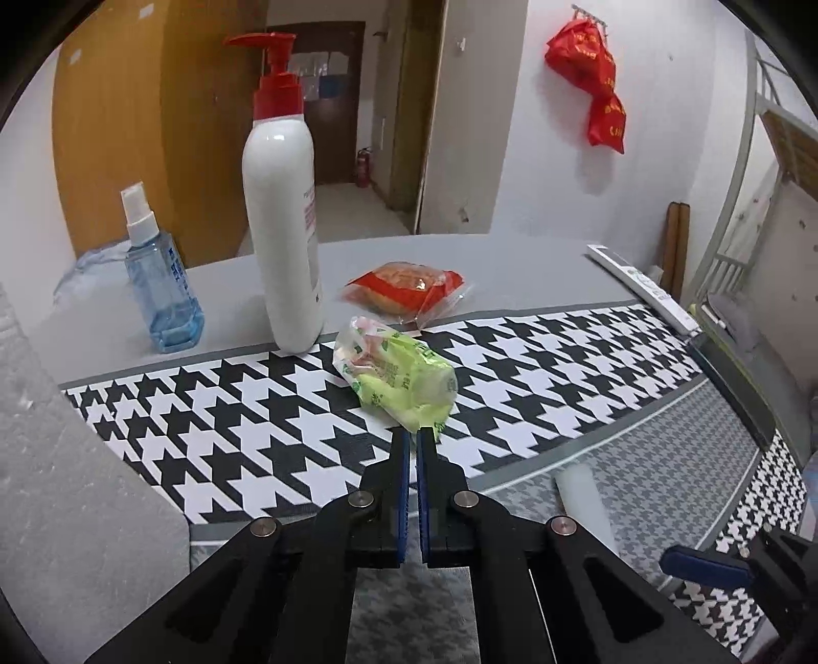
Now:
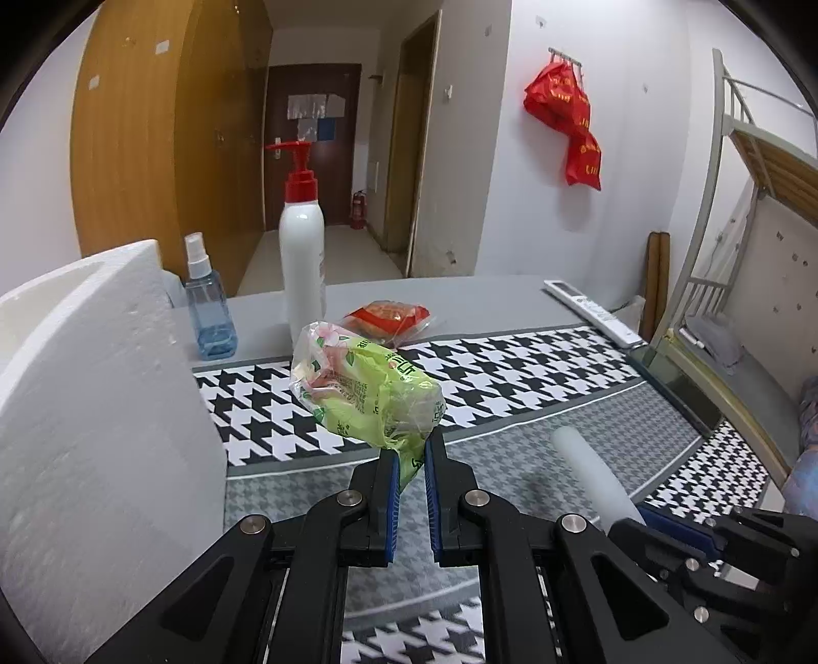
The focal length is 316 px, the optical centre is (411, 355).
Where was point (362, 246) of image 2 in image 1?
[367, 205]
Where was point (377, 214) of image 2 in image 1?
[383, 172]
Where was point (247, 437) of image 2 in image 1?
[208, 478]
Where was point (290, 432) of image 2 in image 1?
[266, 471]
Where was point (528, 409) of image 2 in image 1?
[600, 424]
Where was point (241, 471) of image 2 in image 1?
[201, 532]
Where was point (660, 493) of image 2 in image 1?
[730, 527]
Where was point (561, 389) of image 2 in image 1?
[631, 391]
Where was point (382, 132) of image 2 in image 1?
[388, 88]
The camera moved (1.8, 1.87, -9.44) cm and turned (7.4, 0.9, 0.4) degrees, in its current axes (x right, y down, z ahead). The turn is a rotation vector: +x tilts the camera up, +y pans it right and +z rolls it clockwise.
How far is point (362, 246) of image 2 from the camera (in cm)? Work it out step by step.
Match in image 1: (367, 205)
Lens distortion: too large to triangulate
Depth ≈ 292.1 cm
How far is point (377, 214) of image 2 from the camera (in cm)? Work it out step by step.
Match in image 1: (383, 172)
Lens distortion: too large to triangulate
Depth ≈ 291.5 cm
